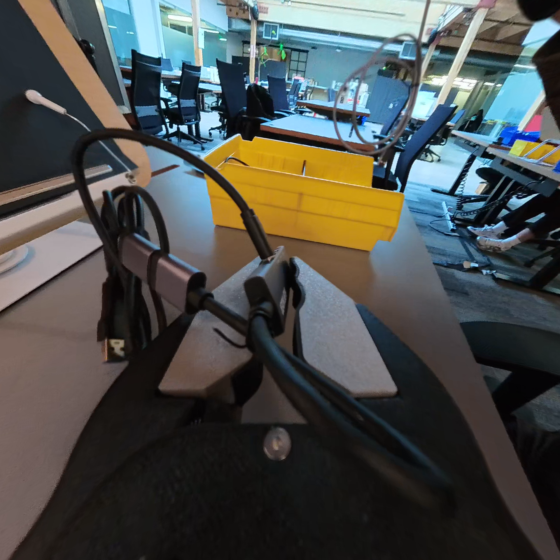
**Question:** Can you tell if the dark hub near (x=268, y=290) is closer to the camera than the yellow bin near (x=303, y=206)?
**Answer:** yes

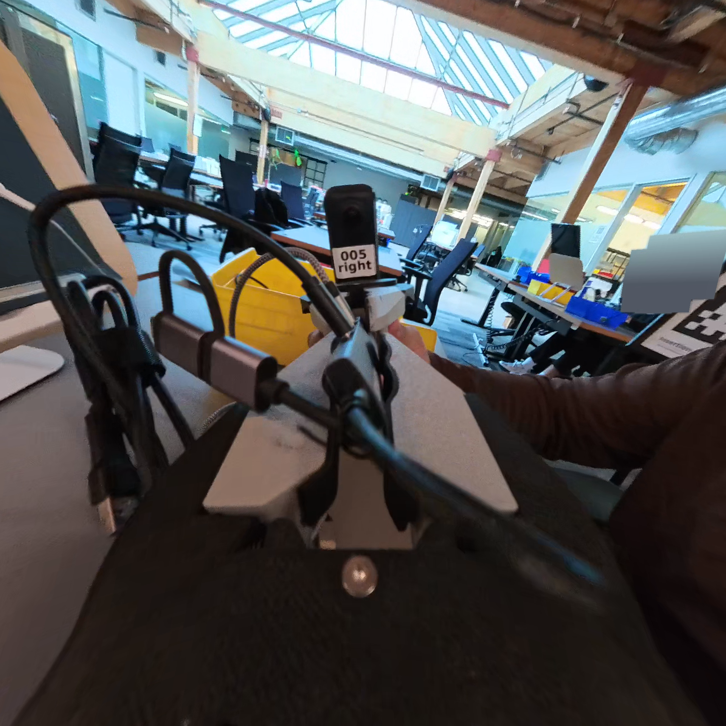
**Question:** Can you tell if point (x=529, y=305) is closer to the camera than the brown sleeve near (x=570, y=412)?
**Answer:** no

